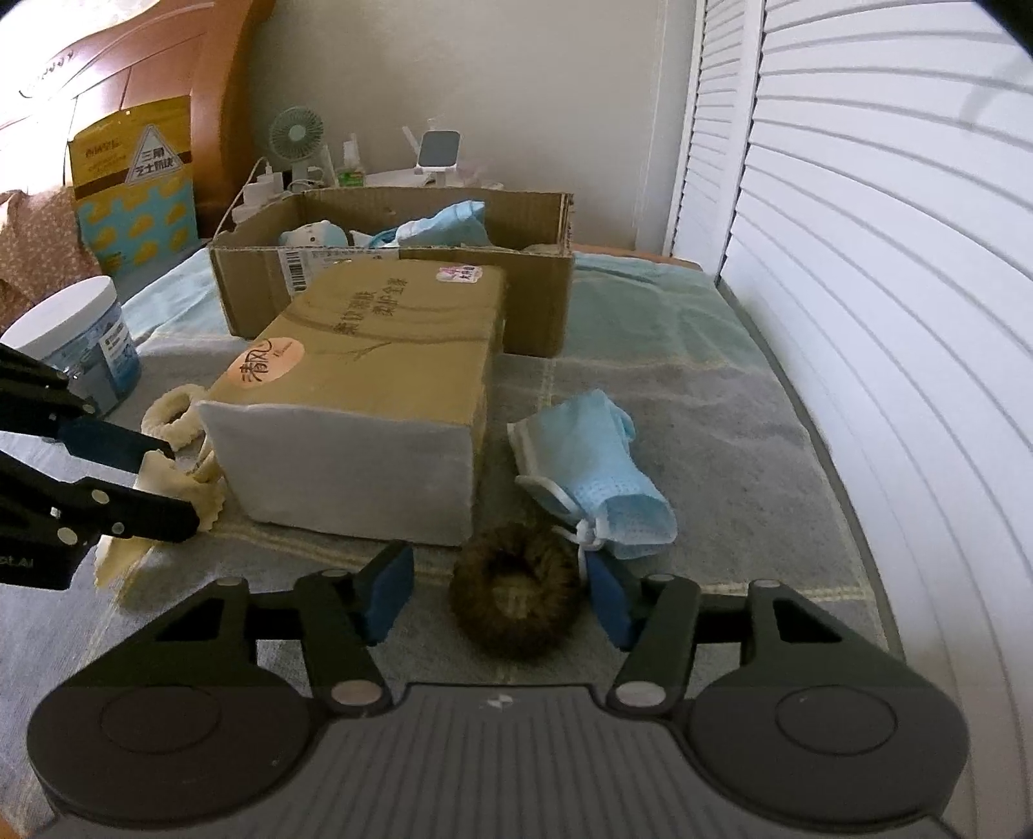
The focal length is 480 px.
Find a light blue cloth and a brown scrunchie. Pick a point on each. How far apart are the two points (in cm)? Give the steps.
Light blue cloth: at (457, 225), depth ≈ 27.4 cm
Brown scrunchie: at (511, 548), depth ≈ 15.3 cm
Gap across the image ≈ 17.0 cm
Depth gap = 27.4 − 15.3 = 12.1 cm
Total distance = √(gap across the image² + depth gap²) = √(17.0² + 12.1²) = 20.9 cm
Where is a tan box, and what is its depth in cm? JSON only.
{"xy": [346, 423], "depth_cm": 13.7}
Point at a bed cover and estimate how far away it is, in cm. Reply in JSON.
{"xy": [654, 336], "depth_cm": 29.5}
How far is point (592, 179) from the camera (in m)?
0.845
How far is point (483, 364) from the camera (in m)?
0.159
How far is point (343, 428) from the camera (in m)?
0.138
